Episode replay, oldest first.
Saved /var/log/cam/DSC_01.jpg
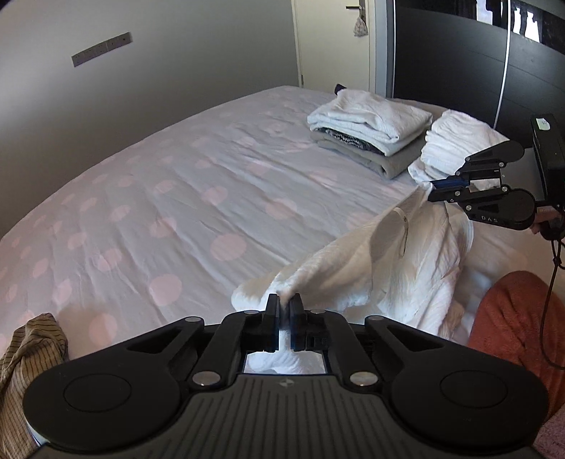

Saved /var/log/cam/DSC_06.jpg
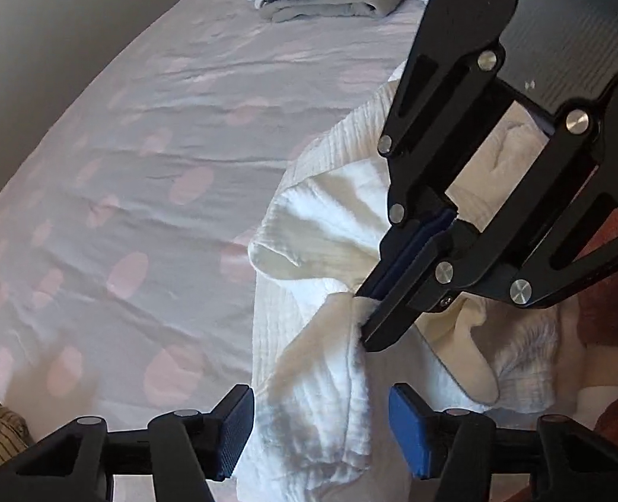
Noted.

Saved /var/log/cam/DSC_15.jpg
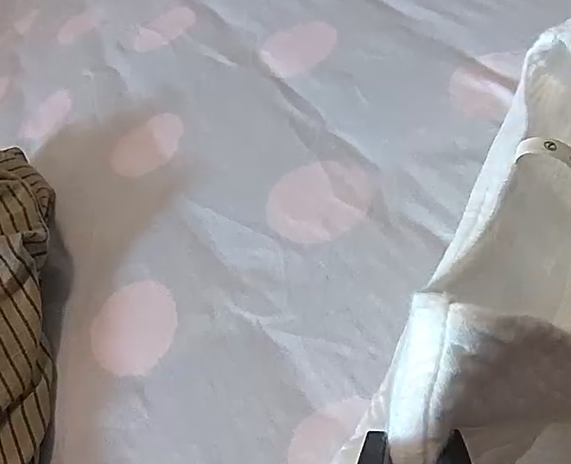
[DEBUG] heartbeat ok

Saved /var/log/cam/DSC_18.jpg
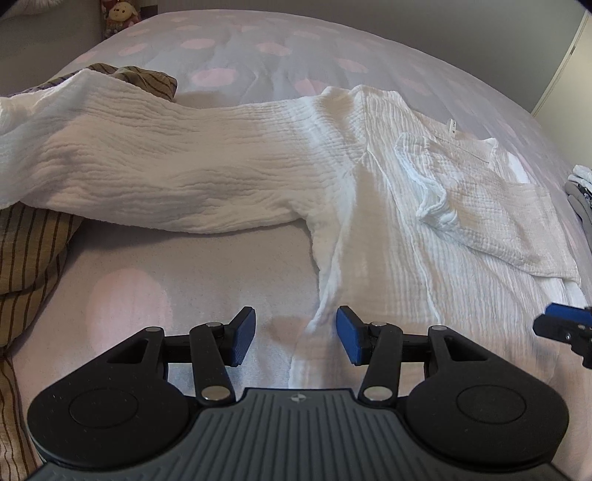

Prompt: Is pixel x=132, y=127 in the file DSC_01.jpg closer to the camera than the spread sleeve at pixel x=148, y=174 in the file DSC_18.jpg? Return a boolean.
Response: False

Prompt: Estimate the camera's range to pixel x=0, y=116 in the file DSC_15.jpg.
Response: 0.677 metres

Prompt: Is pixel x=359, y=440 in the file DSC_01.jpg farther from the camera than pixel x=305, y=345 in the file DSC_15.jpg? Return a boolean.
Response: False

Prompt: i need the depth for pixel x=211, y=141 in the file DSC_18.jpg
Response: 0.242 metres

